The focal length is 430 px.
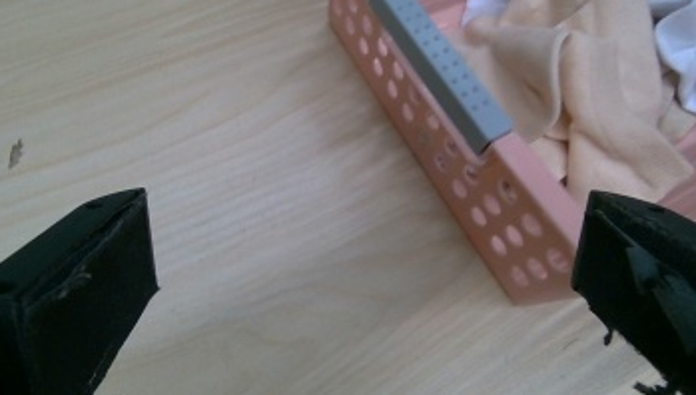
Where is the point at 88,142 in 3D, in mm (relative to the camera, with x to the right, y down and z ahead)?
(-134, -28, 214)

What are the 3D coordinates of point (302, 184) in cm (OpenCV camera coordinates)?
(-2.4, -0.7, 21.9)

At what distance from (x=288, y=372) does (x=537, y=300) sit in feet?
0.361

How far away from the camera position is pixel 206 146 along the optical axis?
0.221 meters

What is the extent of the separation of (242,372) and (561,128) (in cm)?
18.1

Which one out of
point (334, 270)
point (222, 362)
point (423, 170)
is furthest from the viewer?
point (423, 170)

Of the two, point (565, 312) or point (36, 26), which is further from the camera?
point (36, 26)

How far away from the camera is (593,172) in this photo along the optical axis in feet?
0.645

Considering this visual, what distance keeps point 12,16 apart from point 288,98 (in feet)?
0.559

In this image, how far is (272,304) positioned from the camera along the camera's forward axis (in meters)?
0.196

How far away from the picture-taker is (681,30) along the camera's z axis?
0.240m

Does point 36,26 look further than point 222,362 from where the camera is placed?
Yes

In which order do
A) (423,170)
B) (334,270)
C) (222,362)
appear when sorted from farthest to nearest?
1. (423,170)
2. (334,270)
3. (222,362)

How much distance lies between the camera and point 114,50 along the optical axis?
0.236 meters

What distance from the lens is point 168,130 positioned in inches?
8.71

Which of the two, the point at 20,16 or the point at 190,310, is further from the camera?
the point at 20,16

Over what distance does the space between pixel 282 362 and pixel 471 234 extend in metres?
0.106

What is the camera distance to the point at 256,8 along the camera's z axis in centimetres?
25.8

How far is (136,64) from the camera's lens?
234mm

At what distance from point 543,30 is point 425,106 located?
2.21 inches

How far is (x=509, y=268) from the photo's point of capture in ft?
0.639

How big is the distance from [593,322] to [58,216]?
25.8cm

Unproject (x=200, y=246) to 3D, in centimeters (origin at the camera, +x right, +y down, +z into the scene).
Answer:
(-7.0, 2.3, 20.1)
